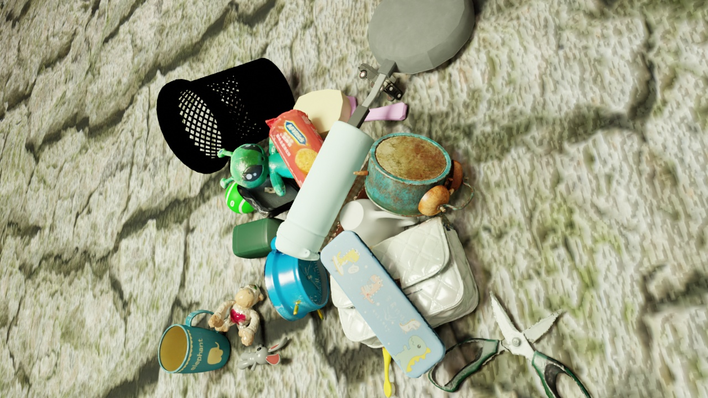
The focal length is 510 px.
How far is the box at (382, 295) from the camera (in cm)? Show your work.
Edges: (332, 240), (431, 367)
Real size ≈ 20.9 cm
Size in pixels = sqrt((431 - 332)^2 + (367 - 240)^2) = 161 px
Distance from the camera = focal length * real size / size in pixels = 510 * 20.9 / 161 = 66.2 cm
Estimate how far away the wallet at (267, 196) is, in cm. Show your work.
Edges: (244, 199), (299, 186)
Real size ≈ 10.1 cm
Size in pixels = sqrt((299 - 244)^2 + (199 - 186)^2) = 57 px
Distance from the camera = focal length * real size / size in pixels = 510 * 10.1 / 57 = 90.4 cm
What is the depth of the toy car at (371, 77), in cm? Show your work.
Edges: (359, 65), (401, 98)
Real size ≈ 8.9 cm
Size in pixels = sqrt((401 - 359)^2 + (98 - 65)^2) = 53 px
Distance from the camera = focal length * real size / size in pixels = 510 * 8.9 / 53 = 85.6 cm
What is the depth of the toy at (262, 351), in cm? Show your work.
Edges: (240, 356), (287, 341)
Real size ≈ 8.6 cm
Size in pixels = sqrt((287 - 240)^2 + (356 - 341)^2) = 49 px
Distance from the camera = focal length * real size / size in pixels = 510 * 8.6 / 49 = 89.5 cm
